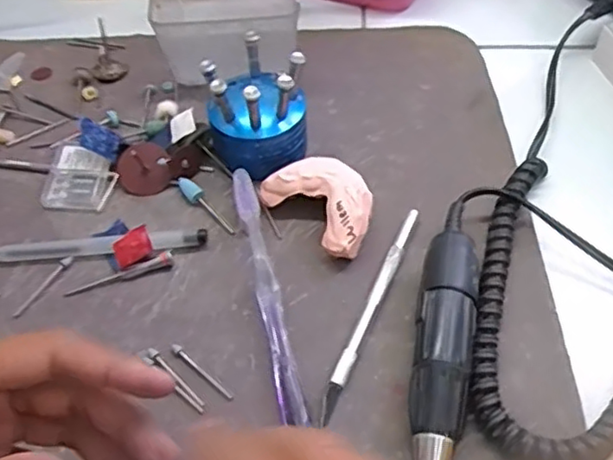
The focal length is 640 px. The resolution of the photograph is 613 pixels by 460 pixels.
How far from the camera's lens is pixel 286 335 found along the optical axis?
1.065ft

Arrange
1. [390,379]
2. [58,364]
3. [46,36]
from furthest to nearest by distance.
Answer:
[46,36] → [390,379] → [58,364]

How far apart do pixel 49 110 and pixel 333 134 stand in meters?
0.197

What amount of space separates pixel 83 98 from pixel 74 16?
12.4 cm

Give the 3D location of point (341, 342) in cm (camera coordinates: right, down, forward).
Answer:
(1.8, 5.7, 32.4)

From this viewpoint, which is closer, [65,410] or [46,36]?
[65,410]

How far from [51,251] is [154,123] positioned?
0.347 ft

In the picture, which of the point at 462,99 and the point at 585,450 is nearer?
the point at 585,450

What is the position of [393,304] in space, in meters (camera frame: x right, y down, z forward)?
(0.046, 0.040, 0.340)

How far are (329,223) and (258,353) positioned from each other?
80 millimetres

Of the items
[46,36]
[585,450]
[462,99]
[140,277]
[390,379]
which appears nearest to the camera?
[585,450]

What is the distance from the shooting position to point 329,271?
35.3 cm

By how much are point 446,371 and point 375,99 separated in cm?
21.1

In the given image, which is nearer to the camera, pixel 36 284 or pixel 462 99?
pixel 36 284

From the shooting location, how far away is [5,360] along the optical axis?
0.226 meters

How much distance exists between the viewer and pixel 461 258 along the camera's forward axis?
0.324 metres

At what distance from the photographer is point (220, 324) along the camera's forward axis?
33.5 centimetres

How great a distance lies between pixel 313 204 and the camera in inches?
15.02

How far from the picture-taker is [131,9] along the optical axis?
52.0 centimetres

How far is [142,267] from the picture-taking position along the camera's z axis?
35.1 cm

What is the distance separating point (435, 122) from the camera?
41.7 cm

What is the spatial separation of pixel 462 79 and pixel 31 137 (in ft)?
0.964

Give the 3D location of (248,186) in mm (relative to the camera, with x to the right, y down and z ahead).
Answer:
(-34, -26, 373)
